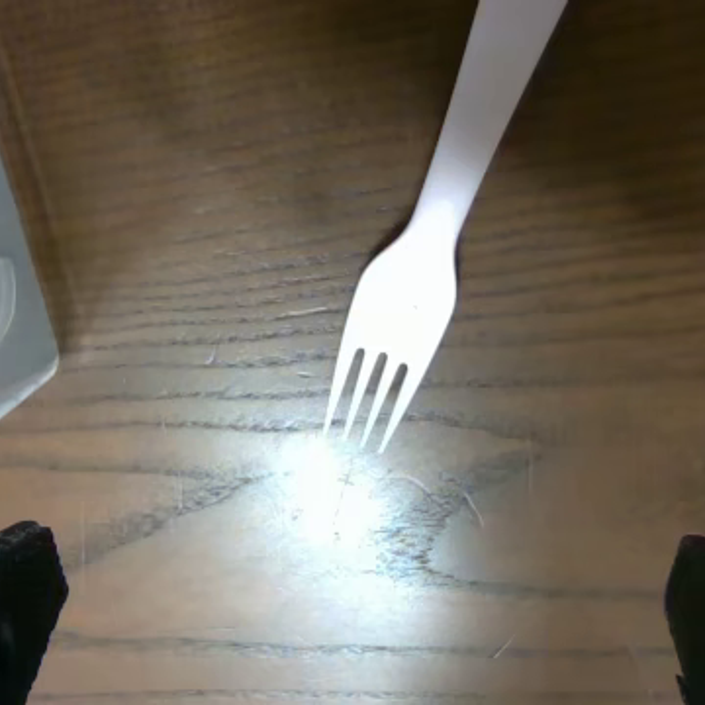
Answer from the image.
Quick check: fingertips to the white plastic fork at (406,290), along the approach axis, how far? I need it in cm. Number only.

8.4

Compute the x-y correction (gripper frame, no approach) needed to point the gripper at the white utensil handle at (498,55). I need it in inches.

right: 1.3; up: 2.8

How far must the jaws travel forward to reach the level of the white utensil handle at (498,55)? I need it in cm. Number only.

8.7

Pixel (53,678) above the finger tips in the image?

no

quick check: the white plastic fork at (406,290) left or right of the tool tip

right

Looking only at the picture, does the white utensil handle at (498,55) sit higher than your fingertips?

yes

